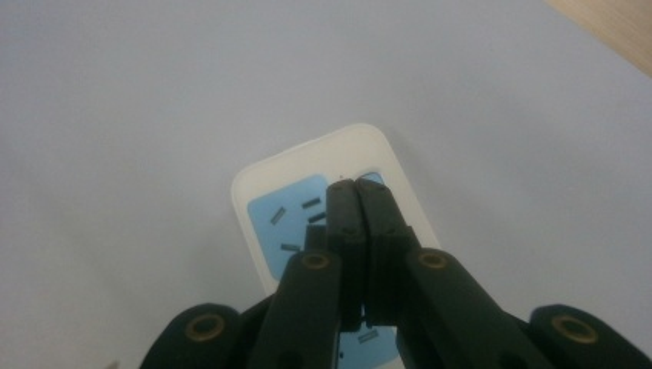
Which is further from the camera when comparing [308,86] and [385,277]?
[308,86]

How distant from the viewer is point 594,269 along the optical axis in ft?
0.53

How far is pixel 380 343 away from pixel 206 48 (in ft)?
0.58

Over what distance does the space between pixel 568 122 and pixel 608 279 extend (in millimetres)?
81

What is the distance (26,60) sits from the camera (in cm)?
18.8

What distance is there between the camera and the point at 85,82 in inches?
7.28

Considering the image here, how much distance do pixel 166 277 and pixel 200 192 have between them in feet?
0.14

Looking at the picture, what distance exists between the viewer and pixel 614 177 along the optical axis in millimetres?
171

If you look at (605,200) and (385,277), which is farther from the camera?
(605,200)

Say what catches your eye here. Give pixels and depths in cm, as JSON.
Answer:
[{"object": "power strip", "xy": [288, 174], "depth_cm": 14.2}]

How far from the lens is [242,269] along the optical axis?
0.16 meters

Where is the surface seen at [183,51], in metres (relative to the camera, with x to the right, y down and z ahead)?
(-0.081, -0.076, 0.190)

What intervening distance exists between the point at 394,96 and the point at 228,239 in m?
0.12

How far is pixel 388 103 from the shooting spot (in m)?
0.18

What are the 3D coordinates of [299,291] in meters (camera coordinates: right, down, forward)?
(-0.005, 0.020, 0.062)

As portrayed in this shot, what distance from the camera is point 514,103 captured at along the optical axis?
18.1 cm

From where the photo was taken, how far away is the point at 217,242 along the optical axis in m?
0.16
